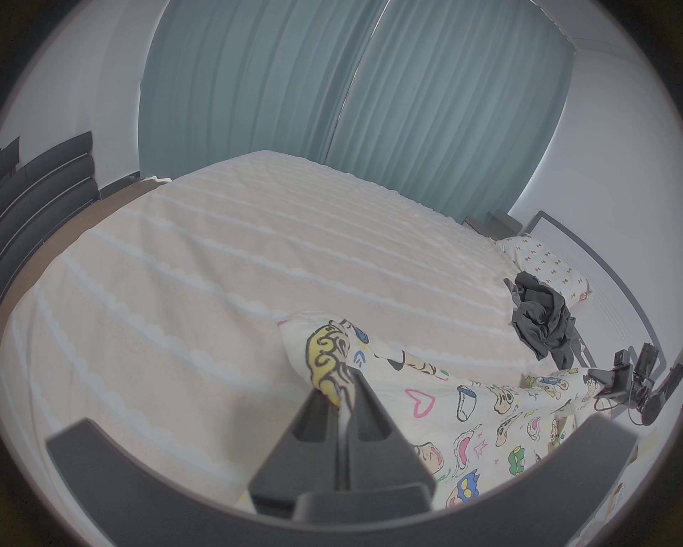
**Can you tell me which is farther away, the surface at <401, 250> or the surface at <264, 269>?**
the surface at <401, 250>

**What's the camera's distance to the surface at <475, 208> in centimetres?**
134.3 centimeters

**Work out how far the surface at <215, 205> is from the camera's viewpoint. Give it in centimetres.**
32.0 centimeters

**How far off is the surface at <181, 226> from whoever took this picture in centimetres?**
24.4 centimeters

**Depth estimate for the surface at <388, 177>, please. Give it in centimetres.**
117.2 centimeters

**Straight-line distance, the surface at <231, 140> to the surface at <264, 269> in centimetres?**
136.3 centimeters

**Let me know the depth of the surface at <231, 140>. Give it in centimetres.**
100.2 centimeters

